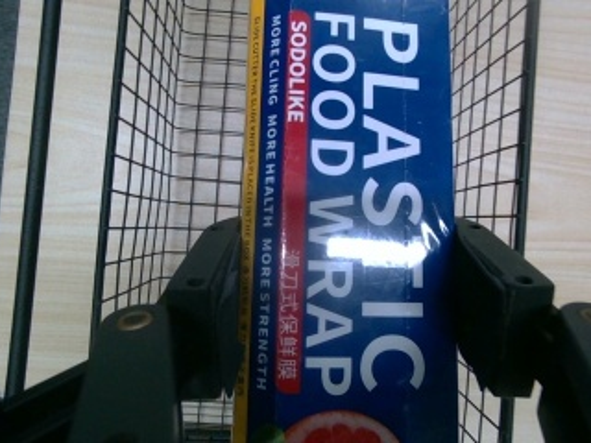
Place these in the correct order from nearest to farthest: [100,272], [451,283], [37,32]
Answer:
[451,283], [100,272], [37,32]

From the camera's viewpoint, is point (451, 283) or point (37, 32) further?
point (37, 32)

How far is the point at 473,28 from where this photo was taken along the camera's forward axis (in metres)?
0.216

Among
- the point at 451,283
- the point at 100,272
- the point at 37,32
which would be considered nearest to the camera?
the point at 451,283

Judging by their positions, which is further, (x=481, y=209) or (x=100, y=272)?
(x=481, y=209)

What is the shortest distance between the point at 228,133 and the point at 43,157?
127 mm

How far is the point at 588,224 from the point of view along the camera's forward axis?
0.742ft

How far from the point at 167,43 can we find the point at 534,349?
0.708 feet

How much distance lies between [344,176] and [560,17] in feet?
0.754

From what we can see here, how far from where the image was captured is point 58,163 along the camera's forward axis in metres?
0.215

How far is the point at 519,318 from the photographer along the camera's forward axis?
0.064 meters

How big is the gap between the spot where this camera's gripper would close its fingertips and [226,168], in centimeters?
11.9

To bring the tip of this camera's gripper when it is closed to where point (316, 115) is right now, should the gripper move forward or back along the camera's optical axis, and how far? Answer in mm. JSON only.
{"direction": "back", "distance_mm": 29}

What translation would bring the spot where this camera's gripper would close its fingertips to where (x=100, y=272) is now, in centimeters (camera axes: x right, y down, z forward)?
(-7.9, 1.0, 2.6)

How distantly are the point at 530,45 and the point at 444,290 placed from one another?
11.5 centimetres

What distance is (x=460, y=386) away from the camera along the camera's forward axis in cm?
22.4

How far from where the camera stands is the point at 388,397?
0.075 meters

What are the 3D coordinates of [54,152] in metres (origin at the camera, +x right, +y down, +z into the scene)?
(-0.128, -0.037, 0.215)

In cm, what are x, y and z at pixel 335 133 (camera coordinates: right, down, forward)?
(0.8, -1.8, 8.4)

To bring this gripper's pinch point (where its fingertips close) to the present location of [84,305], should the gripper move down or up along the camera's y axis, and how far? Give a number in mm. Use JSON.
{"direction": "down", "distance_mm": 37}

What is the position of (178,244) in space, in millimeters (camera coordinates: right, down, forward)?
(-62, 12, 215)

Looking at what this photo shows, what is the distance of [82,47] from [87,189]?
7.6 cm

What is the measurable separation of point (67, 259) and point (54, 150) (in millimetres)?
58

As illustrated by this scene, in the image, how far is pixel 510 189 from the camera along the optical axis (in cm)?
22.4

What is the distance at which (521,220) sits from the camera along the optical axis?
0.141 metres

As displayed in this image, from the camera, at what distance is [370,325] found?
77 millimetres

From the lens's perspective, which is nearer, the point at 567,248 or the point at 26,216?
the point at 26,216
